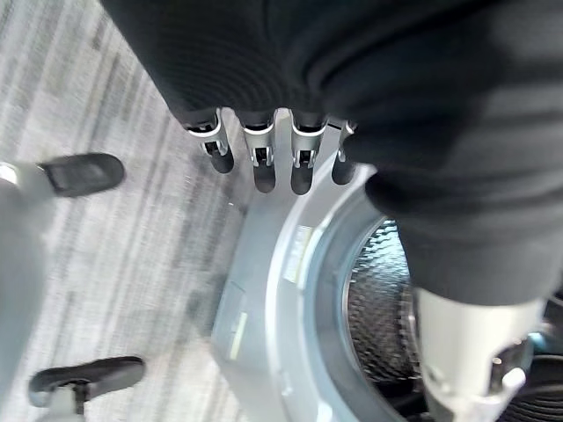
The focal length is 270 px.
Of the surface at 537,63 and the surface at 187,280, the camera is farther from the surface at 187,280.
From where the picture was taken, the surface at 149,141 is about 49.1 centimeters away.
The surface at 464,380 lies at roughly 9.1 centimeters from the camera.
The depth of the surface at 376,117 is 6.0 centimeters.
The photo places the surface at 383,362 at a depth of 61.8 centimeters.
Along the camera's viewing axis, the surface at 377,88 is 5.4 centimeters out.
